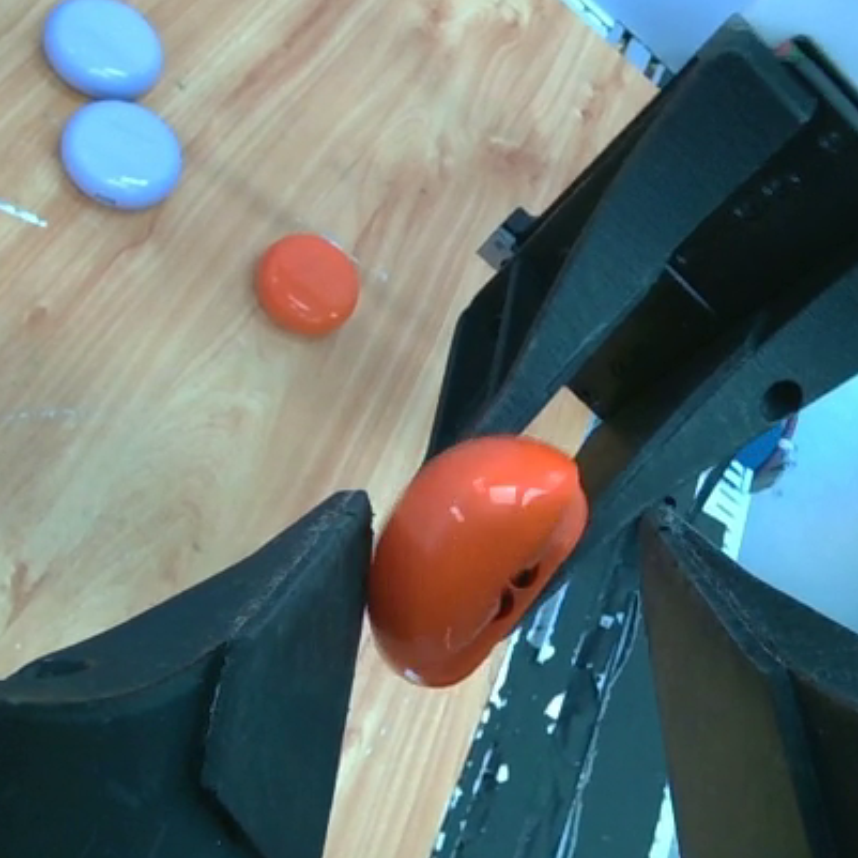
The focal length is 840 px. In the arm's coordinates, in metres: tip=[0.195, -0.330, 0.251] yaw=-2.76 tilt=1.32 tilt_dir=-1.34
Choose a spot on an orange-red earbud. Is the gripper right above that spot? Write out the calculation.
Orange-red earbud: pixel (486, 521)
Where the gripper would land: (202, 648)
Error right in the picture ≈ -0.010 m, ignoring height (the point only appears right of the landing spot because of the viewpoint)
Error up in the picture ≈ -0.006 m, ignoring height (the point only appears above the landing spot because of the viewpoint)
Picture right, in the arm's axes = (cos(yaw), sin(yaw)) = (cos(-2.76), sin(-2.76)) = (-0.928, -0.372)
Picture up, in the arm's axes = (-sin(yaw), cos(yaw)) = (0.372, -0.928)
Move = error right * picture right + error up * picture up = -0.010 * (-0.928, -0.372) + (-0.006) * (0.372, -0.928) = (0.007, 0.009) m
New position = tip + move = (0.195, -0.330) + (0.007, 0.009) = (0.202, -0.321) m
Length of the move = sqrt(0.007^2 + 0.009^2) = 0.011 m
Lined up (within 0.02 m)? 0.011 < 0.02, so yes
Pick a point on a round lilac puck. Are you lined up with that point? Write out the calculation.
Round lilac puck: pixel (120, 155)
Where the gripper would land: (202, 648)
Error right in the picture ≈ -0.073 m
Error up in the picture ≈ 0.200 m
Picture right, in the arm's axes = (cos(yaw), sin(yaw)) = (cos(-2.76), sin(-2.76)) = (-0.928, -0.372)
Picture up, in the arm's axes = (-sin(yaw), cos(yaw)) = (0.372, -0.928)
Move = error right * picture right + error up * picture up = -0.073 * (-0.928, -0.372) + 0.200 * (0.372, -0.928) = (0.142, -0.158) m
New position = tip + move = (0.195, -0.330) + (0.142, -0.158) = (0.337, -0.488) m
Length of the move = sqrt(0.142^2 + (-0.158)^2) = 0.212 m
Lined up (within 0.02 m)? 0.212 >= 0.02, so no
